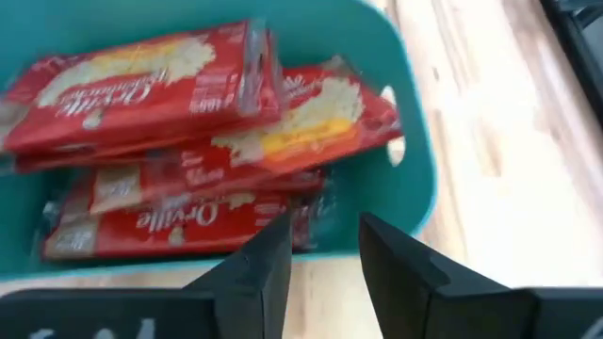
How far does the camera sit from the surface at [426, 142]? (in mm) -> 189 millimeters from the camera.
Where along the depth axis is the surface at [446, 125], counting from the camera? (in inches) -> About 13.7 inches.
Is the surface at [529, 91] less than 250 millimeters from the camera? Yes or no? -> No.
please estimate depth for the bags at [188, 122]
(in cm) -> It's about 17.6 centimeters away.
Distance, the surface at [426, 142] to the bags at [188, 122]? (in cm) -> About 14.4 centimeters, straight-line.
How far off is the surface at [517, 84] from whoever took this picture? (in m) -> Somewhere near 0.388 meters.
